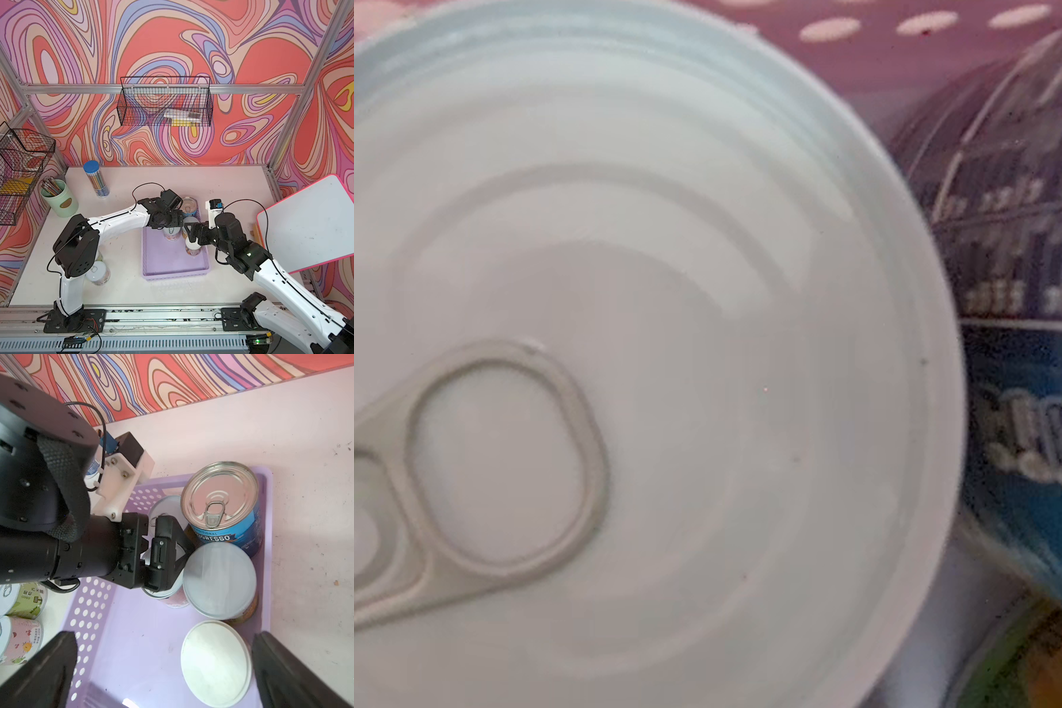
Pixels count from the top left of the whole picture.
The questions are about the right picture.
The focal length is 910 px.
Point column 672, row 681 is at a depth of 9 cm.
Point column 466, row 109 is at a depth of 8 cm.
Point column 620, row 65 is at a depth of 8 cm.
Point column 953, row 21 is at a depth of 13 cm.
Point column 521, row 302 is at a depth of 8 cm.
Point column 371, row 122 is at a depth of 8 cm.
